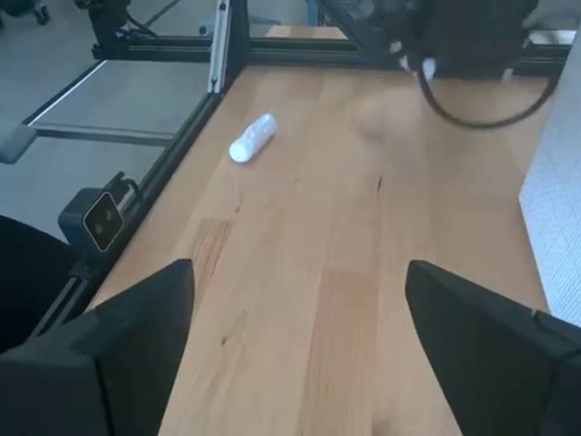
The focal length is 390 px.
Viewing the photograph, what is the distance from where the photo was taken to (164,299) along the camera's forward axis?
0.08 meters

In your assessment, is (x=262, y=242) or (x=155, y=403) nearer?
(x=155, y=403)

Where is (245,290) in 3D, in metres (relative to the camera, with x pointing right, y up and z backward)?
(-0.038, -0.060, -0.325)

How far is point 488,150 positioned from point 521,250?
154 millimetres

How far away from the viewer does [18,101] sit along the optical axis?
2343 mm

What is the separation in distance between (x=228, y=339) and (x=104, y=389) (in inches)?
9.54

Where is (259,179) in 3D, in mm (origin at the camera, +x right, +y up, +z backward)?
(-35, 42, -433)

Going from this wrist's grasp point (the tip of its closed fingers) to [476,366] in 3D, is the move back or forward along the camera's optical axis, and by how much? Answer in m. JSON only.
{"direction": "back", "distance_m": 0.030}

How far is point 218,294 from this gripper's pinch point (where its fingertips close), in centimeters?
22.7

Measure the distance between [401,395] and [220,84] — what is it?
1.632 feet

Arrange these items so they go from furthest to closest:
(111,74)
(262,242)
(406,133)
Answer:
(111,74), (406,133), (262,242)

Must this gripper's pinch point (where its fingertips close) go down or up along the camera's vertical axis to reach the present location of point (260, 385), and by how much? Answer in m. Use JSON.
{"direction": "down", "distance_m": 0.095}

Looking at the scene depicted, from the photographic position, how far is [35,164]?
6.030 feet

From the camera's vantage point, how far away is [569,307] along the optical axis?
0.28 m

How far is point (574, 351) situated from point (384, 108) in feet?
1.69

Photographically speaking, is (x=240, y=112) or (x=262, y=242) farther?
(x=240, y=112)

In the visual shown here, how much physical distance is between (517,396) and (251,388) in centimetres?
22.3

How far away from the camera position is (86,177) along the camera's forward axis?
1740 mm

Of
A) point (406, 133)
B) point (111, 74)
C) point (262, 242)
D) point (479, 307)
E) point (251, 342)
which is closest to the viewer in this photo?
point (479, 307)

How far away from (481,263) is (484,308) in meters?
0.29

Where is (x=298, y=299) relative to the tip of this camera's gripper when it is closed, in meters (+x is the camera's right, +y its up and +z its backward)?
(0.002, -0.047, -0.208)

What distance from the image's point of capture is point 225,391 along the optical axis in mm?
263

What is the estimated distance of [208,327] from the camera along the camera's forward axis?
0.30 meters

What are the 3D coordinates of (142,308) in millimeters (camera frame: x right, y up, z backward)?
(-28, -17, -73)

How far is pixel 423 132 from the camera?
494 millimetres

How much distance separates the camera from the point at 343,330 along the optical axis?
297 mm

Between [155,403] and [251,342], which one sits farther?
[251,342]
